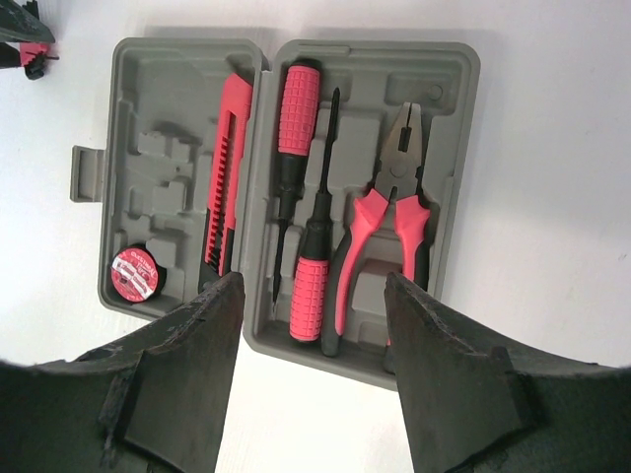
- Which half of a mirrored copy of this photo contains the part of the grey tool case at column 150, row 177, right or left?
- right
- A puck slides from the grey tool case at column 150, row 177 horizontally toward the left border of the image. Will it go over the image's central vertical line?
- no
